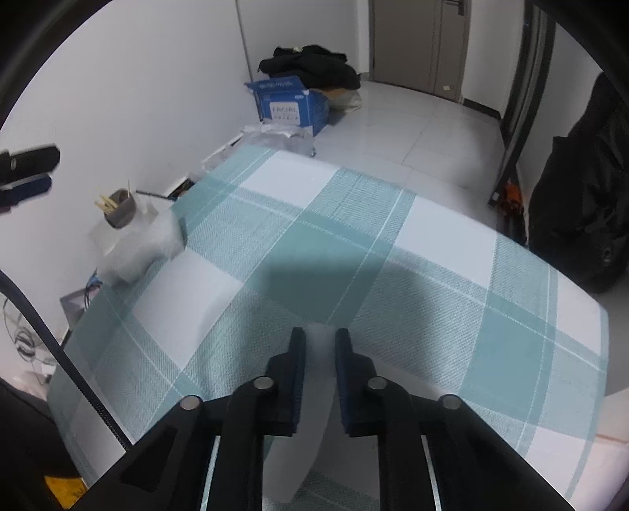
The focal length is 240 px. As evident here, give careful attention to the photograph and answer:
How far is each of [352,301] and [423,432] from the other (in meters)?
0.085

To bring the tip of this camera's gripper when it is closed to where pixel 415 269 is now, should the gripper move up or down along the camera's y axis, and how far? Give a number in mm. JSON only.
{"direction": "up", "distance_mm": 39}

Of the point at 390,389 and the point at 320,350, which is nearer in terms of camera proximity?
the point at 390,389

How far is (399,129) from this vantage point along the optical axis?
3.500ft

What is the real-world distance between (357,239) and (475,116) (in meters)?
1.954

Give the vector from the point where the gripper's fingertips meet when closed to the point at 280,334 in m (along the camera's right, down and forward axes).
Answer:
(-0.023, -0.002, 0.001)

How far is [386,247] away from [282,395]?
4.47 inches

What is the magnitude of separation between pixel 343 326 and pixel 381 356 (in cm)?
2.7

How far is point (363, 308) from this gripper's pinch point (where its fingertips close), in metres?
0.029

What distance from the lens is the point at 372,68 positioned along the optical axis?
5.123 feet

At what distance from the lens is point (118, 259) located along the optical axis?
143 millimetres

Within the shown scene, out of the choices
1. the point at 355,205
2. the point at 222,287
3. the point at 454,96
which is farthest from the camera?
the point at 454,96

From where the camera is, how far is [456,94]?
137.0 centimetres

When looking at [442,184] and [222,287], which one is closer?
[222,287]

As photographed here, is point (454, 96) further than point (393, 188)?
Yes

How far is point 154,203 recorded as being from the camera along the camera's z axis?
24.55 inches

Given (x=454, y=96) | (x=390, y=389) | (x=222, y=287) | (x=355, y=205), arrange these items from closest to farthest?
(x=390, y=389)
(x=222, y=287)
(x=355, y=205)
(x=454, y=96)

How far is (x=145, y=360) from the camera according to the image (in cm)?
12.3

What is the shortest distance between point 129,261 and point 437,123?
1.576 m

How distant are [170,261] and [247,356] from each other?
10.1 centimetres

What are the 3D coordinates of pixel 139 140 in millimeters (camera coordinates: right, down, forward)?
(-613, -447, 555)

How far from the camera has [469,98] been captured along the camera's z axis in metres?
1.337

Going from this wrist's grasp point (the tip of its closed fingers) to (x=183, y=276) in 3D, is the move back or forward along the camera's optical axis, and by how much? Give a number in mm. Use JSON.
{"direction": "forward", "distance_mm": 25}

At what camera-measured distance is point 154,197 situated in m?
0.600

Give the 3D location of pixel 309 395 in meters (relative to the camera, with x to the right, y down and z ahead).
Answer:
(-0.006, 0.061, 0.110)

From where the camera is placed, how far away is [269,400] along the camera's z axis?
7.1 cm

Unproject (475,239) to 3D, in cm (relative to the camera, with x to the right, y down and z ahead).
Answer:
(11.4, -2.5, 15.1)
